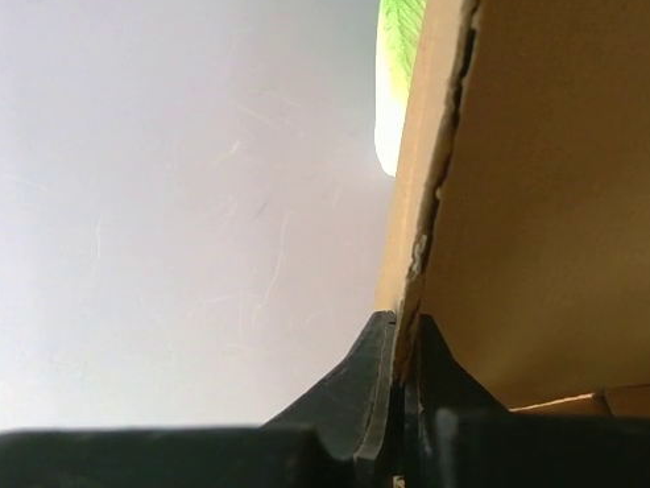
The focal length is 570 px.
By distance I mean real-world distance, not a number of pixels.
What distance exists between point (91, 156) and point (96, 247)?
0.283 ft

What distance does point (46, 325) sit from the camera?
0.567 m

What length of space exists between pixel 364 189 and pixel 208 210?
0.160 metres

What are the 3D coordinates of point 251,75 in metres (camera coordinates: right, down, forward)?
(-0.072, -0.169, 0.588)

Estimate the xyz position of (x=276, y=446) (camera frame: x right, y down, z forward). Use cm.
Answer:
(-0.3, 1.2, 3.5)

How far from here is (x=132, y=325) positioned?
0.577 m

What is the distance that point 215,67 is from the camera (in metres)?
0.584

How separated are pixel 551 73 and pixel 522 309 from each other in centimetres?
9.1

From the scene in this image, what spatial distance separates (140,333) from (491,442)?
0.583 metres

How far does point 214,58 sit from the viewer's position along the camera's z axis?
0.584 m

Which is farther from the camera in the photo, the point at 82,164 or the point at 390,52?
the point at 82,164

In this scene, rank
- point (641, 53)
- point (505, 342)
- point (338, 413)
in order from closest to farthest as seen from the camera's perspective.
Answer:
1. point (338, 413)
2. point (641, 53)
3. point (505, 342)

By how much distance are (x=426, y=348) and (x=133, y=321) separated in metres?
0.511

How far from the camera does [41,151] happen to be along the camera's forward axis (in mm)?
565

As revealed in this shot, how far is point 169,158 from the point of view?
1.903ft

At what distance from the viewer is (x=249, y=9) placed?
23.10 inches

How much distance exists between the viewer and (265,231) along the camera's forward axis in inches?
23.35

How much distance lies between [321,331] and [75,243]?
251 millimetres

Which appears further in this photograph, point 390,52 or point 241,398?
point 241,398

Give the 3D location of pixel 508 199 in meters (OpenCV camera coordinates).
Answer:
(0.054, -0.013, 0.161)

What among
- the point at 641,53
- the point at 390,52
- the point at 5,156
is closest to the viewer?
the point at 641,53

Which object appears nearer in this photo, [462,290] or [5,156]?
[462,290]

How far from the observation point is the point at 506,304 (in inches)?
7.62
